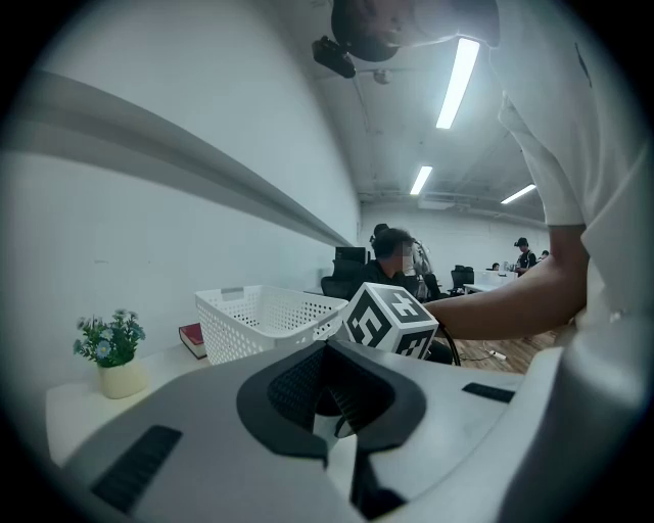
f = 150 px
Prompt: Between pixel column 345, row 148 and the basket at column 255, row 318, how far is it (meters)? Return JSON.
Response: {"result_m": 3.48}

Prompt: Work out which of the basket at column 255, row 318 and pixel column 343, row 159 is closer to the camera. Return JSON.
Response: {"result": "basket at column 255, row 318"}

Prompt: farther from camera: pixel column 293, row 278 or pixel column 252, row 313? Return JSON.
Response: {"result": "pixel column 293, row 278"}

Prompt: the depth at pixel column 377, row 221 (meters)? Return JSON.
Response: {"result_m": 4.81}

